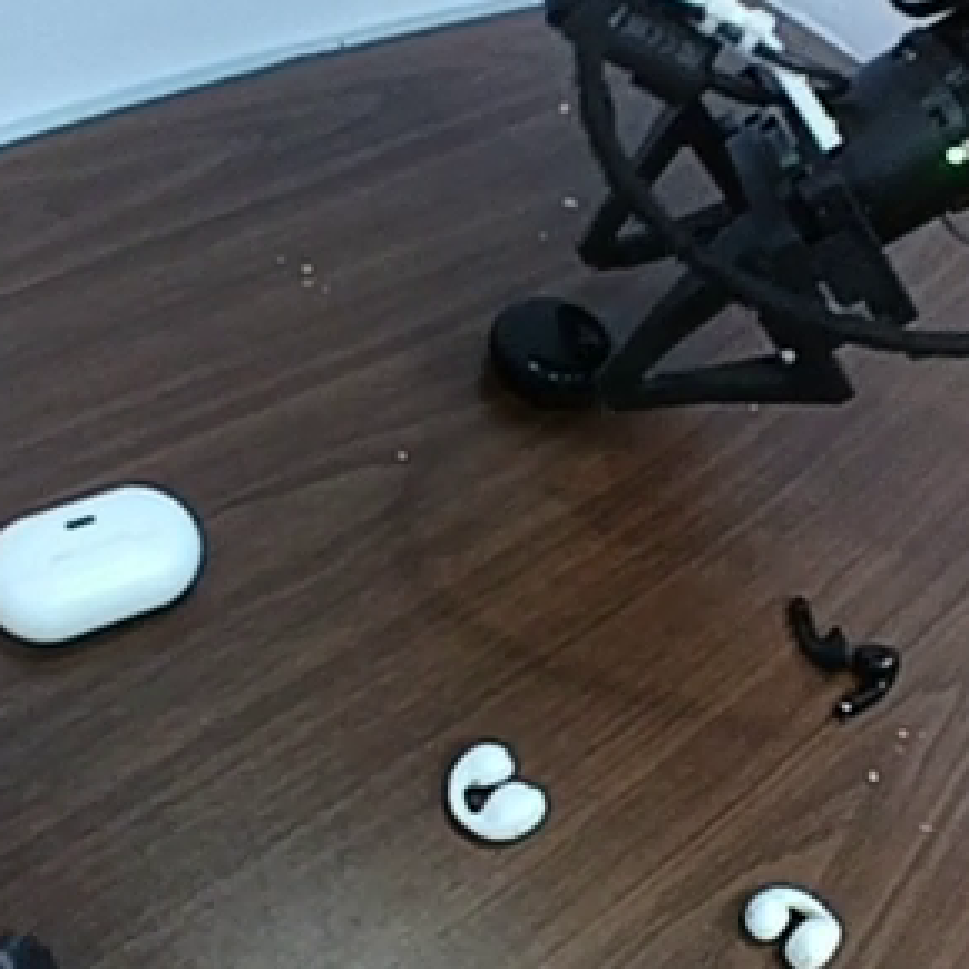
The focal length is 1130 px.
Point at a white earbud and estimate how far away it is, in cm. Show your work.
Position in the image: (496, 803)
Edges: (458, 758), (522, 835)
Size in pixels = sqrt((522 - 458)^2 + (835 - 758)^2) = 100 px
Actual size ≈ 2.8 cm
Distance = focal length * actual size / size in pixels = 1130 * 2.8 / 100 = 31.6 cm
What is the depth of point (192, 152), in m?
0.476
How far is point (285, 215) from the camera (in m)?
0.460
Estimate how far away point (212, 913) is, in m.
0.265
